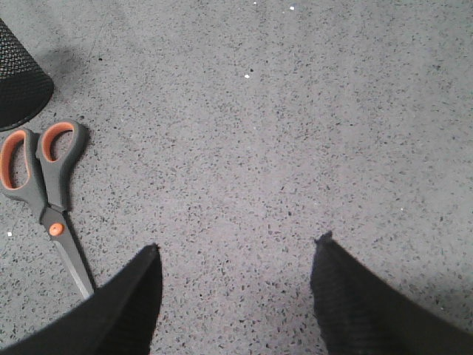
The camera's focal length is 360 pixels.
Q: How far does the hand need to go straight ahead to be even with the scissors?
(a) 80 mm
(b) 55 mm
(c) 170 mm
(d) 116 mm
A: (c)
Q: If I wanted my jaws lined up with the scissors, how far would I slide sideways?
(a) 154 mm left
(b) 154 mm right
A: (a)
